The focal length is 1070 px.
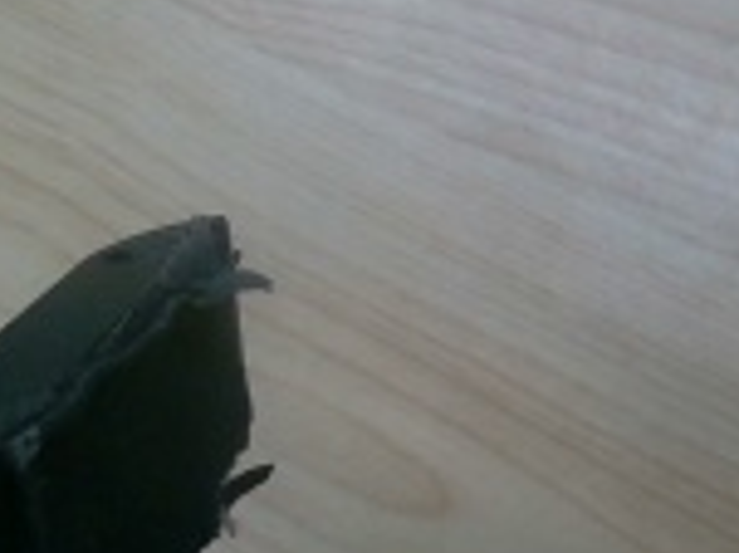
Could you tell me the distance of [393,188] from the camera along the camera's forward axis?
154mm

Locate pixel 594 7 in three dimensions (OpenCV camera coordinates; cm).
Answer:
(3.3, -4.0, 15.2)

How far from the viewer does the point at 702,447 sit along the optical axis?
0.475ft

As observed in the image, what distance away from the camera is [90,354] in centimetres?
7.7

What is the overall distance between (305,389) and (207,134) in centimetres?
3.9

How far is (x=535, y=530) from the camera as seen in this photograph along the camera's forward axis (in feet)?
0.48

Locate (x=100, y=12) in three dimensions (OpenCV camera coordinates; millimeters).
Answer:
(-38, -39, 163)

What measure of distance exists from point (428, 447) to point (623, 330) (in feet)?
0.10

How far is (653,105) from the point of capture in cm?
15.0

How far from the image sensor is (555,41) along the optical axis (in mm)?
153

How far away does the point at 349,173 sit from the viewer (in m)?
0.15

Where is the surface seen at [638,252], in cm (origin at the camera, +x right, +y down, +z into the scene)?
(3.9, -0.3, 14.8)

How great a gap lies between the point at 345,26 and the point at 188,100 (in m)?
0.03

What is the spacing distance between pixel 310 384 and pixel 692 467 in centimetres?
5.4

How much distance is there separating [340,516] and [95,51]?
0.07 m

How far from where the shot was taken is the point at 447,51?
0.15 m

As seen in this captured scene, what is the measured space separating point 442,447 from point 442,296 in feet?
0.07

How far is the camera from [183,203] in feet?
0.52
